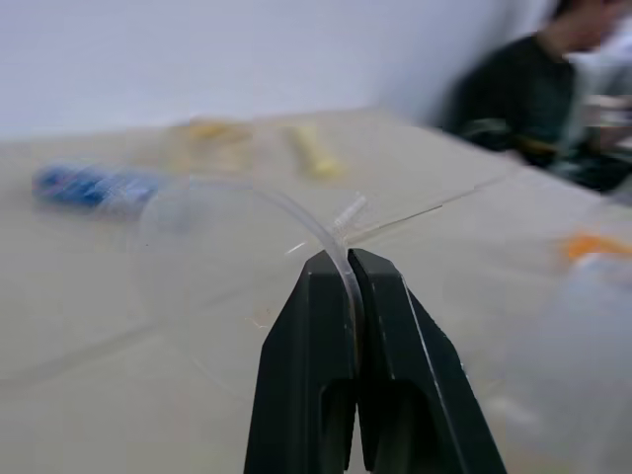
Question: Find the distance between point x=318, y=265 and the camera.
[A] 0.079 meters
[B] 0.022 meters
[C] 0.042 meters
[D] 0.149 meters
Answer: A

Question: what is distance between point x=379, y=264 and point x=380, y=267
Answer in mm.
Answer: 2 millimeters

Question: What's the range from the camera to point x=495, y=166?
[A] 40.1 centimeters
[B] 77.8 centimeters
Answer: B

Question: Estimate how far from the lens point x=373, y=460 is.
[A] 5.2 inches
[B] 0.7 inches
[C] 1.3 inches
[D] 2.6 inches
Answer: D

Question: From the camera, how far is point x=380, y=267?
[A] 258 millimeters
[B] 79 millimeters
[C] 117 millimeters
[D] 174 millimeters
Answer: B

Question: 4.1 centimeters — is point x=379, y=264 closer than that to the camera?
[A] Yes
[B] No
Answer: B

